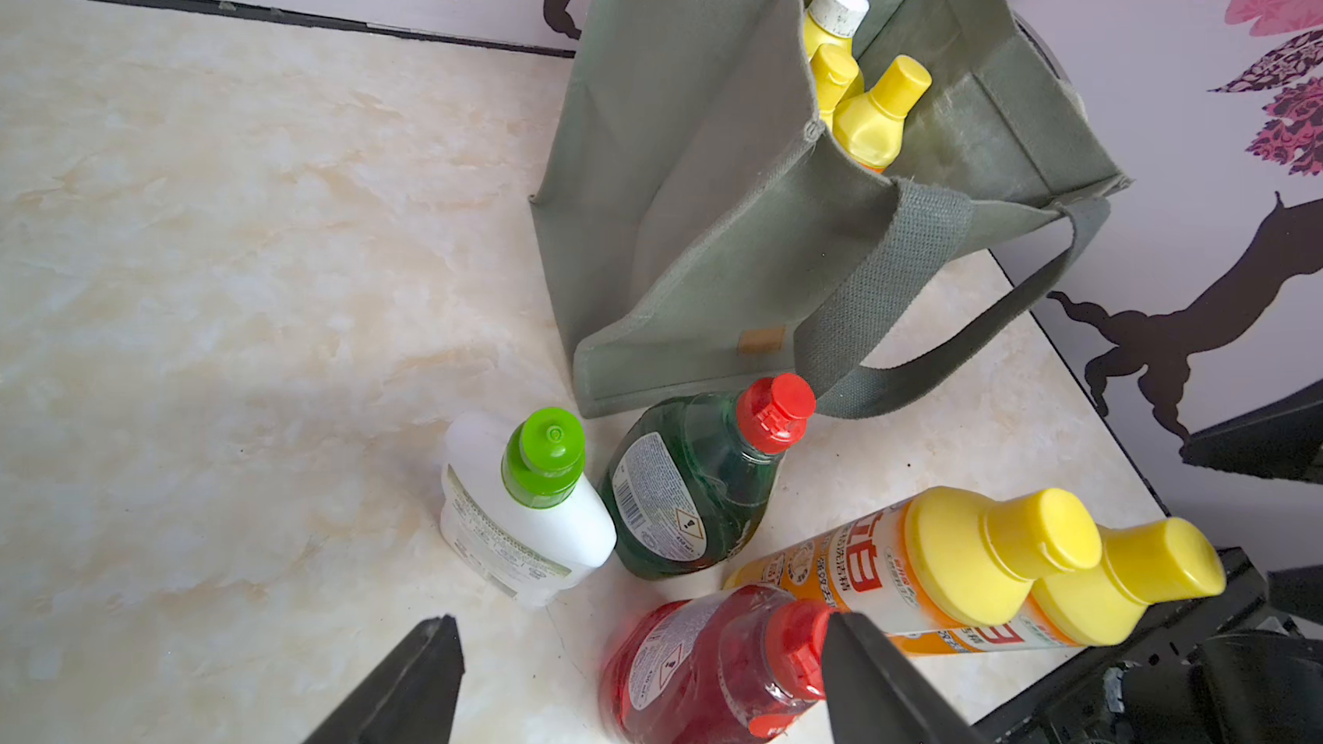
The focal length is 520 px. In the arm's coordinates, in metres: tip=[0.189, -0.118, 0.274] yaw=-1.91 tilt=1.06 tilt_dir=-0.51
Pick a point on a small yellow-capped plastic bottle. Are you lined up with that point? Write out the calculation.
Small yellow-capped plastic bottle: pixel (868, 116)
Going straight down, the gripper lands at: (504, 690)
Error right in the picture ≈ 0.175 m
Error up in the picture ≈ 0.300 m
Picture right, in the arm's axes = (cos(yaw), sin(yaw)) = (cos(-1.91), sin(-1.91)) = (-0.333, -0.943)
Picture up, in the arm's axes = (-sin(yaw), cos(yaw)) = (0.943, -0.333)
Move = error right · picture right + error up · picture up = 0.175 · (-0.333, -0.943) + 0.300 · (0.943, -0.333) = (0.225, -0.265) m
Goal = tip + move = (0.189, -0.118) + (0.225, -0.265) = (0.414, -0.383) m
Distance to move = √(0.225² + (-0.265)²) = 0.348 m
Lined up (within 0.02 m)? 0.348 ≥ 0.02, so no
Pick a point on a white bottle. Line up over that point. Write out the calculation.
White bottle: pixel (525, 519)
Going straight down, the gripper lands at: (504, 690)
Error right in the picture ≈ -0.013 m (measured in the arm's xy plane; from this camera angle, the point appears right of the landing spot)
Error up in the picture ≈ 0.049 m
Picture right, in the arm's axes = (cos(yaw), sin(yaw)) = (cos(-1.91), sin(-1.91)) = (-0.333, -0.943)
Picture up, in the arm's axes = (-sin(yaw), cos(yaw)) = (0.943, -0.333)
Move = error right · picture right + error up · picture up = -0.013 · (-0.333, -0.943) + 0.049 · (0.943, -0.333) = (0.051, -0.004) m
Goal = tip + move = (0.189, -0.118) + (0.051, -0.004) = (0.240, -0.122) m
Distance to move = √(0.051² + (-0.004)²) = 0.051 m
Lined up already (within 0.02 m)? 0.051 ≥ 0.02, so no
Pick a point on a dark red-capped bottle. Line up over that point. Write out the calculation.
Dark red-capped bottle: pixel (691, 474)
Going straight down, the gripper lands at: (504, 690)
Error right in the picture ≈ 0.067 m
Error up in the picture ≈ 0.084 m
Picture right, in the arm's axes = (cos(yaw), sin(yaw)) = (cos(-1.91), sin(-1.91)) = (-0.333, -0.943)
Picture up, in the arm's axes = (-sin(yaw), cos(yaw)) = (0.943, -0.333)
Move = error right · picture right + error up · picture up = 0.067 · (-0.333, -0.943) + 0.084 · (0.943, -0.333) = (0.057, -0.091) m
Goal = tip + move = (0.189, -0.118) + (0.057, -0.091) = (0.246, -0.209) m
Distance to move = √(0.057² + (-0.091)²) = 0.107 m
Lined up already (within 0.02 m)? 0.107 ≥ 0.02, so no
